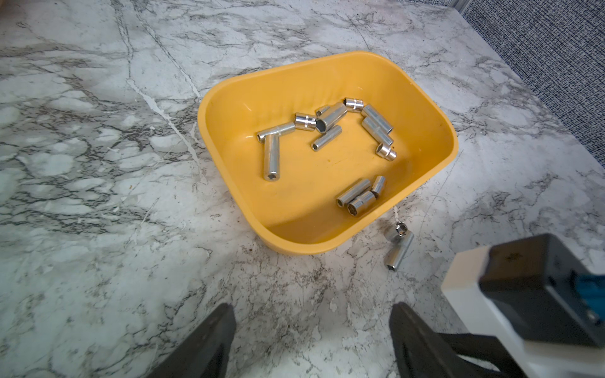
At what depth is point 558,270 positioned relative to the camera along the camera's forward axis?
85mm

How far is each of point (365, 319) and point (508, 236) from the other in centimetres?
22.3

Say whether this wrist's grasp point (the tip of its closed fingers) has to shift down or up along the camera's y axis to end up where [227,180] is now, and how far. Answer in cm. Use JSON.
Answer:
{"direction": "up", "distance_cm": 5.7}

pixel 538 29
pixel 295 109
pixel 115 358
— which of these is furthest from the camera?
pixel 538 29

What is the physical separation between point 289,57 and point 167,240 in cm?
27.3

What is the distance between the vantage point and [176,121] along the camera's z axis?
0.221 meters

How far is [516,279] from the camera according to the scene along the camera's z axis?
0.084 m

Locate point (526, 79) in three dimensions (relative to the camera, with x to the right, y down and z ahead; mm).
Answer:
(512, -250, 498)

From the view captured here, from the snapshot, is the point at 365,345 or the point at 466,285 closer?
the point at 466,285

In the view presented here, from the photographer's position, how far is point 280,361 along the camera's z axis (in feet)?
0.519

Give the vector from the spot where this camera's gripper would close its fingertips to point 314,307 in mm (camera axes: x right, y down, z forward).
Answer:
(5, 41, 83)

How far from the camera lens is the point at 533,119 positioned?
1.352 feet

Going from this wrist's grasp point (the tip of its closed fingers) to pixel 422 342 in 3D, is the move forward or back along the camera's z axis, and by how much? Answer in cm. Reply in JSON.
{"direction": "back", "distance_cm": 2.6}

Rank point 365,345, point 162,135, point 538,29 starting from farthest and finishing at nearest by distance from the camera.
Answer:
point 538,29
point 162,135
point 365,345

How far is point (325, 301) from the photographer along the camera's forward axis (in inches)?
7.20

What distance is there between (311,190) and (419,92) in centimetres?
16.3

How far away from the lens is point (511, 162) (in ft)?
1.100

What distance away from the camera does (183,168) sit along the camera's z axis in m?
0.202

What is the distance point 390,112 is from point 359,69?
65mm

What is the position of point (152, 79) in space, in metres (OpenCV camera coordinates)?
(-0.173, -0.117, 0.235)

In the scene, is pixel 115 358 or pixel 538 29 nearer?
pixel 115 358

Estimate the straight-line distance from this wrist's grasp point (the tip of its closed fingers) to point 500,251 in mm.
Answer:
93

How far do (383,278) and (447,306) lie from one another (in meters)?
0.070

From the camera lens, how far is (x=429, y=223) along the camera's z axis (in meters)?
0.244

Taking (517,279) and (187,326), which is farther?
(187,326)

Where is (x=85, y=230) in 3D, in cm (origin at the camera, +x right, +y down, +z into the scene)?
(-17.2, 2.8, 16.3)

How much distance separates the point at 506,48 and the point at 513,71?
7.8 centimetres
